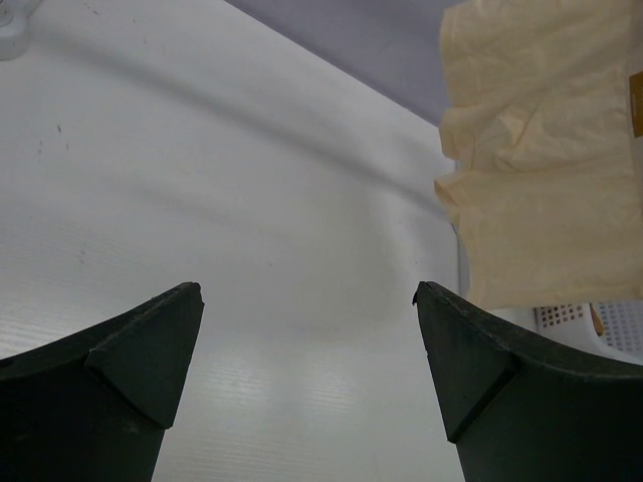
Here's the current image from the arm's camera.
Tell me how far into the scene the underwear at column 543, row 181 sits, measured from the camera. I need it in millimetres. Roughly 381 mm
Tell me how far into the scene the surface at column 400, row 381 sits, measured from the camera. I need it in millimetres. Roughly 477 mm
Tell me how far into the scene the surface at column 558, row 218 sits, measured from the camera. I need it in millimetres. Roughly 370 mm
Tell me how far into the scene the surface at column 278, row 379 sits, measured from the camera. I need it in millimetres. Roughly 399 mm
